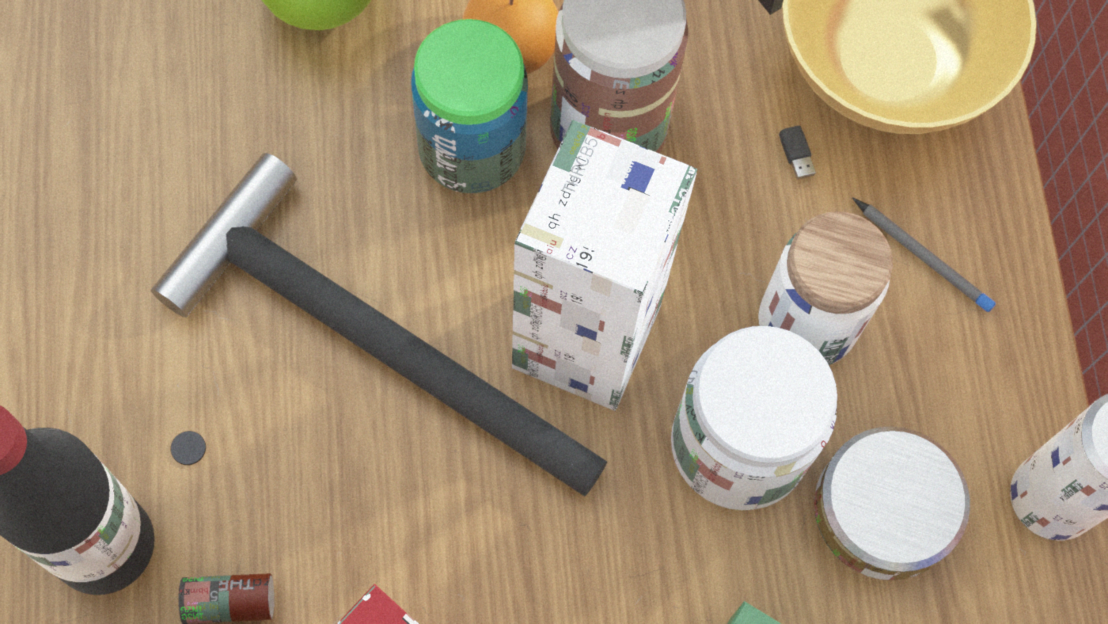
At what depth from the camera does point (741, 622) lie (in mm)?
871

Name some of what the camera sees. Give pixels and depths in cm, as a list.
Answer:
- can [891, 503]: 92.0 cm

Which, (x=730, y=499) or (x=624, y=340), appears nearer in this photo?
(x=624, y=340)

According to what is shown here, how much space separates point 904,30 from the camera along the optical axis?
1063 mm

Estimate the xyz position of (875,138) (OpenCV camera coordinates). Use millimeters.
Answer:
(207, -112, 1039)

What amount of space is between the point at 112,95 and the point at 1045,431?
0.62 m

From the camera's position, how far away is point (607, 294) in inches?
31.60

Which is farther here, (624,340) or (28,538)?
(624,340)

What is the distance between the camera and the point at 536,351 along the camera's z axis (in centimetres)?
93.0

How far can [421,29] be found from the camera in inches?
41.58

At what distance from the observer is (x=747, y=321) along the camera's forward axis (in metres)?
0.99

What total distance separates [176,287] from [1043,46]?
1057 mm

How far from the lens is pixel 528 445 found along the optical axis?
938 mm

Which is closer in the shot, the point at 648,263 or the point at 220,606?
the point at 648,263

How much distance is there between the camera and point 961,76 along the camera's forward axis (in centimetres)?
104.4

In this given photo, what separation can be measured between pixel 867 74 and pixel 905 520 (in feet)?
1.00

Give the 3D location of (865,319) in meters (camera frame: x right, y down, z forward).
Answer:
(0.176, 0.004, 0.913)

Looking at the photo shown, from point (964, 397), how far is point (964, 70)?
0.717 feet
